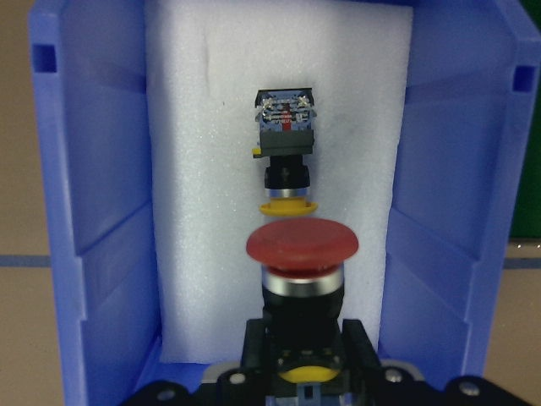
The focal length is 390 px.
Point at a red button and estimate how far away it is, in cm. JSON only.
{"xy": [310, 244], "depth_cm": 12.5}
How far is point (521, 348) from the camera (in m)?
0.35
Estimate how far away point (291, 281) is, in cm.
12.5
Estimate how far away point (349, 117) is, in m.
0.27
